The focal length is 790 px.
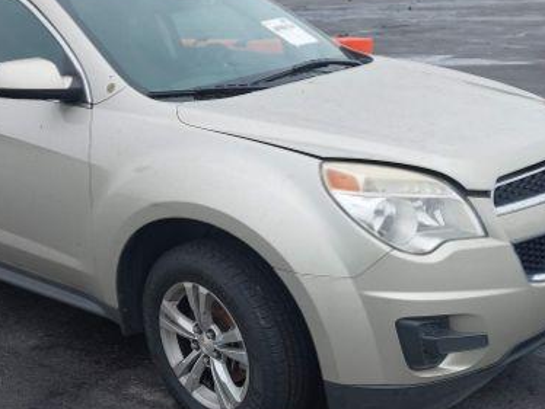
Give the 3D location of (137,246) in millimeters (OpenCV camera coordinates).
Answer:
(-544, 170, 3176)

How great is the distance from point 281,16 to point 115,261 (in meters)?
1.73

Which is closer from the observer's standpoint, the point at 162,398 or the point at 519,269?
the point at 519,269

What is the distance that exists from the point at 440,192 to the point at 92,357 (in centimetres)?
199

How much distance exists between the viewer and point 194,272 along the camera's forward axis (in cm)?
290

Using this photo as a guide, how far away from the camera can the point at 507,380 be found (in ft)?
11.5

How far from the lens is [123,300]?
10.8 feet

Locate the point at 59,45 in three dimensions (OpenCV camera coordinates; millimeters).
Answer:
(-923, -688, 3403)

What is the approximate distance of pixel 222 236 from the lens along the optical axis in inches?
114

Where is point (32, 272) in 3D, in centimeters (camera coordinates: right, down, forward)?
(-113, 32, 367)

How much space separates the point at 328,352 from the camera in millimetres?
2656

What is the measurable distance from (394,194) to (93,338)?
203cm

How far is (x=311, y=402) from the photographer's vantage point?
330 centimetres

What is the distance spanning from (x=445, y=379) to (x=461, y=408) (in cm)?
70

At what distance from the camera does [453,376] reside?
268cm

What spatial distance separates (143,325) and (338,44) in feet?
6.40

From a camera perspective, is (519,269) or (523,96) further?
(523,96)

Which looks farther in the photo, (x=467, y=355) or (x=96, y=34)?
(x=96, y=34)

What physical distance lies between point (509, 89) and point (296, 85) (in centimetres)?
100

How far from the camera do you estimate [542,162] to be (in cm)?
295

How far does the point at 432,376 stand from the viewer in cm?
266
